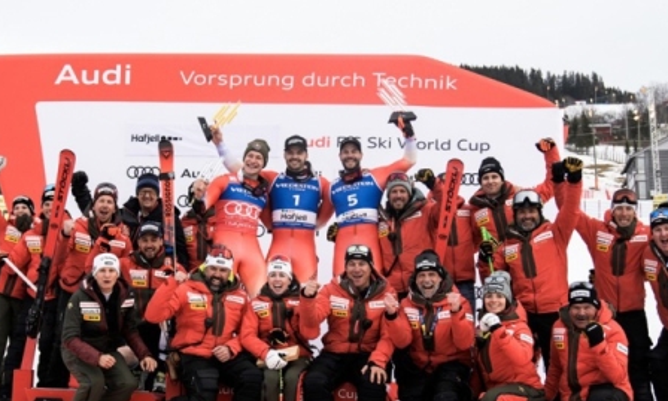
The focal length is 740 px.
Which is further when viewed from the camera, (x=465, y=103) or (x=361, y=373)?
(x=465, y=103)

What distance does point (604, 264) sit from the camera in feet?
18.5

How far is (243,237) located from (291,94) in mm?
1848

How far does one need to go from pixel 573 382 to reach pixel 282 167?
3.40 m

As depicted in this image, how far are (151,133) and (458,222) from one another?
10.5 ft

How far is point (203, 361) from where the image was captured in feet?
16.1

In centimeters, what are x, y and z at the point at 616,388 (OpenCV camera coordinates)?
(177, 118, 478)

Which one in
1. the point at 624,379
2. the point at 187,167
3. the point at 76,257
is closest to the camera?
the point at 624,379

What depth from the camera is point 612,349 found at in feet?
15.7

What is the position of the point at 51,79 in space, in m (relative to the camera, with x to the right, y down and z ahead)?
(-2.84, -1.22, 7.31)

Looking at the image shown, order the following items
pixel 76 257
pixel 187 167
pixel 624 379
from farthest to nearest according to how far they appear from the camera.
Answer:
pixel 187 167, pixel 76 257, pixel 624 379

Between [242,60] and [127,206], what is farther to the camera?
[242,60]

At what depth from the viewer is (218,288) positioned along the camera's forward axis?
200 inches

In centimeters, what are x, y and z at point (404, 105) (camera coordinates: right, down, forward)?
(68, -92, 726)

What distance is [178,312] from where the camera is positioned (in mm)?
5045

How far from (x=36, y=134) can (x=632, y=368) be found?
18.8 feet

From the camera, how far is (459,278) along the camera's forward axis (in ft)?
19.1

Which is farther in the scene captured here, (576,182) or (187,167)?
(187,167)

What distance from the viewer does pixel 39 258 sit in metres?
5.82

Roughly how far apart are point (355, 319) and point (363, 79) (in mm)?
3011

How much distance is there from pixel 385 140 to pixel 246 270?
2120 mm

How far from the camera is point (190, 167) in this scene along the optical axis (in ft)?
23.8

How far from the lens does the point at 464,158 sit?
721 centimetres
